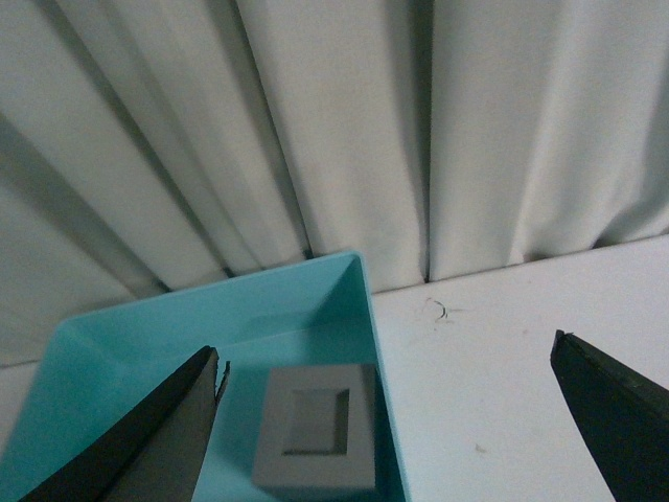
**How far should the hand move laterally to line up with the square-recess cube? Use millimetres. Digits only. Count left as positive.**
22

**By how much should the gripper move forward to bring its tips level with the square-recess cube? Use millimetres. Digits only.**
127

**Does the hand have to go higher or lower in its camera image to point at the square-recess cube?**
down

